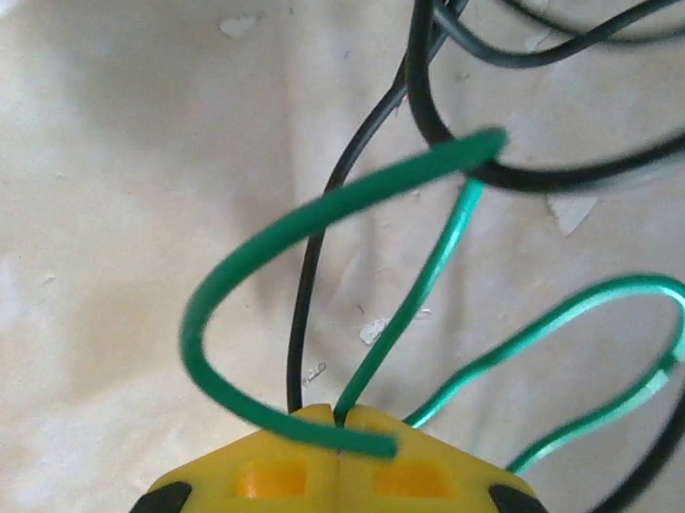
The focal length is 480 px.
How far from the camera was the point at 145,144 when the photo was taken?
107mm

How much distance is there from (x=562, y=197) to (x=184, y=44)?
0.103m

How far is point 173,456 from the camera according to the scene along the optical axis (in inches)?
3.98

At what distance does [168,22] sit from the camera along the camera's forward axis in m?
0.111

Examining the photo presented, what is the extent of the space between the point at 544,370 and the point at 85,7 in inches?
5.50

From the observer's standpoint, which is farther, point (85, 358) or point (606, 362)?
point (606, 362)

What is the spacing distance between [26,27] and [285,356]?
94 mm

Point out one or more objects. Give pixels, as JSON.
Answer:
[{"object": "black cable", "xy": [299, 326]}, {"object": "green cable", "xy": [422, 278]}]

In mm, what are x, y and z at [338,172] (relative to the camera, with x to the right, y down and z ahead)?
(-1, -20, 115)

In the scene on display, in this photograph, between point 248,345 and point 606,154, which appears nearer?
point 248,345

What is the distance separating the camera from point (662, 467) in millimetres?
124

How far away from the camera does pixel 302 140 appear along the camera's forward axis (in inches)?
4.52

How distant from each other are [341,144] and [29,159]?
0.228 ft

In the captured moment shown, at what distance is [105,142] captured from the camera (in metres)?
0.106

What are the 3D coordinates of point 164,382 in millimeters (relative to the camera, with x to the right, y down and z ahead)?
(-38, 27, 102)

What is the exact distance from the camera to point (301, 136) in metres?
0.115

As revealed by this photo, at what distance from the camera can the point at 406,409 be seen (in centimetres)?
11.2
